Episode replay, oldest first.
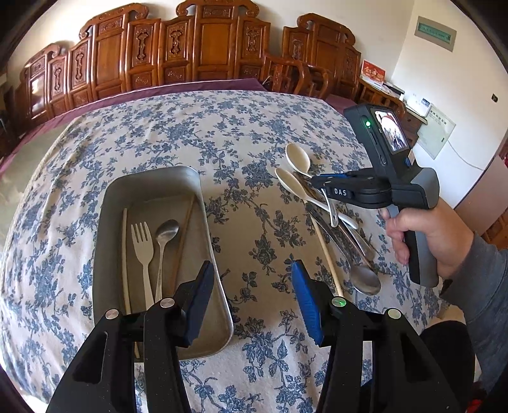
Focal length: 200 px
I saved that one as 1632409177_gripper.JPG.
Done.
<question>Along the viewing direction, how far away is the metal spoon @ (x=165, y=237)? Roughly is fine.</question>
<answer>212 mm</answer>
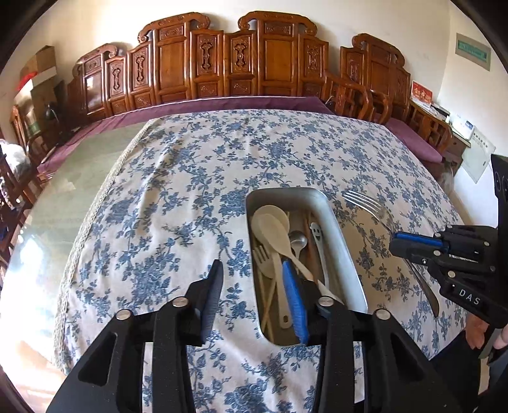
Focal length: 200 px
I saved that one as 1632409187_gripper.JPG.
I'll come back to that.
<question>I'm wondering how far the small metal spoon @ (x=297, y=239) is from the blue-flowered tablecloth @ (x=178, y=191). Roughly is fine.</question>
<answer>238 mm</answer>
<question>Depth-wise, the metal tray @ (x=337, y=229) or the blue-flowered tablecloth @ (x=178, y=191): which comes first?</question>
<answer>the metal tray</answer>
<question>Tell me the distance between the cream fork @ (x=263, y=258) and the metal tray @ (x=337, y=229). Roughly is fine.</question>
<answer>108 mm</answer>
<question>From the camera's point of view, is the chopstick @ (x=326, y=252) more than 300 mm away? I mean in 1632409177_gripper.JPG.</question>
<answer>no</answer>
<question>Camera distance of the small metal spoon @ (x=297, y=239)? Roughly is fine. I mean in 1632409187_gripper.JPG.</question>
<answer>285 mm</answer>
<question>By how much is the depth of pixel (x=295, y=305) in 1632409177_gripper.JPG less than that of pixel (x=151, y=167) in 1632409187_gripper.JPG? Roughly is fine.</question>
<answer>208 mm</answer>
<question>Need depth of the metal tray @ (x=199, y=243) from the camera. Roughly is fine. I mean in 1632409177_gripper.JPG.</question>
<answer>227 mm</answer>
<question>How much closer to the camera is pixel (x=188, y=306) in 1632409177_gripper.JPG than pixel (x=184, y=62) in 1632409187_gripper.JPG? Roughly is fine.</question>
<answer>856 mm</answer>
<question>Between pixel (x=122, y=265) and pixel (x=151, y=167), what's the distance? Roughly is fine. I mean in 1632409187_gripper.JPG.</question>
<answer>252 mm</answer>
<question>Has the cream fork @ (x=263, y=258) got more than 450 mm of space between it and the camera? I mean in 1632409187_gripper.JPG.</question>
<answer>no</answer>
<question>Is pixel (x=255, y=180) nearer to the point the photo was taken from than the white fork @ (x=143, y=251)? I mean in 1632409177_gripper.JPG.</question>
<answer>no</answer>
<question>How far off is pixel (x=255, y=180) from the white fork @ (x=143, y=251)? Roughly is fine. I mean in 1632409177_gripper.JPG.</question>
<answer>196 mm</answer>
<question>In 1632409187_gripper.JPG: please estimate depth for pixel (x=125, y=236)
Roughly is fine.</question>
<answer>283 mm</answer>
